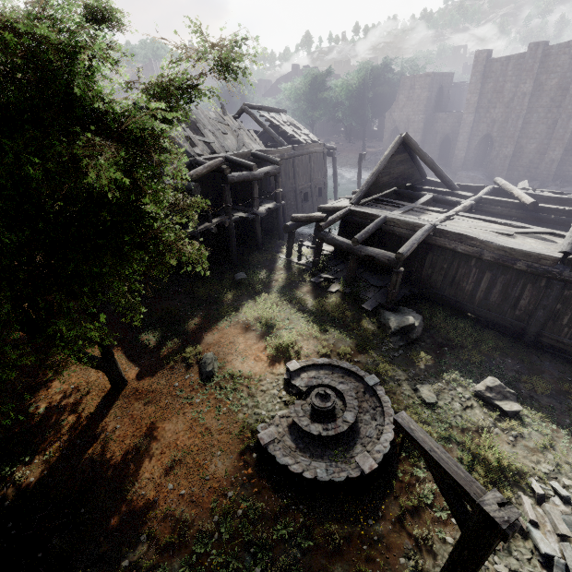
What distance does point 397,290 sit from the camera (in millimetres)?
13065

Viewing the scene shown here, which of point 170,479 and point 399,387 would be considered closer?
point 170,479

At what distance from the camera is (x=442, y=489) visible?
3.81 meters

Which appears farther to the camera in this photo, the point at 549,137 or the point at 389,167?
the point at 549,137

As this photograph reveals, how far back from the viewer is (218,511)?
7278mm

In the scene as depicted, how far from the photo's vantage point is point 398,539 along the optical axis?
22.3 ft

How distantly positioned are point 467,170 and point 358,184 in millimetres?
18953

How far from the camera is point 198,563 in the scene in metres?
6.48

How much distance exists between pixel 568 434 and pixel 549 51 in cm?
3697

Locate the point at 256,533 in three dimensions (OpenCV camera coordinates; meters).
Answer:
(-0.70, 5.74, 6.90)

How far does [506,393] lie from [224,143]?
19.9 m

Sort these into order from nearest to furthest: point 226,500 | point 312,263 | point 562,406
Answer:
point 226,500 < point 562,406 < point 312,263

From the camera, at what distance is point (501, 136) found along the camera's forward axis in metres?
33.4

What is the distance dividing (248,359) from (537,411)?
380 inches

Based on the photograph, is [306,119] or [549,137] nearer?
[549,137]

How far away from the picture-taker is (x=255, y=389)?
10253mm

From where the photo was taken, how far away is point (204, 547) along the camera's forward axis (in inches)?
263

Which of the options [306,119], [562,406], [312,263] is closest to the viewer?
[562,406]

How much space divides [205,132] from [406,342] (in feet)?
57.2

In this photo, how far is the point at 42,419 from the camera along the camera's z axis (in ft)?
30.8

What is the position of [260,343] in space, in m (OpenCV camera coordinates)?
(-1.05, 2.37, 12.19)

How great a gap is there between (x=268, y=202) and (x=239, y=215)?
363 centimetres

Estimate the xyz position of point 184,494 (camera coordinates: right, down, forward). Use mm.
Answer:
(-2585, 5317, 7580)
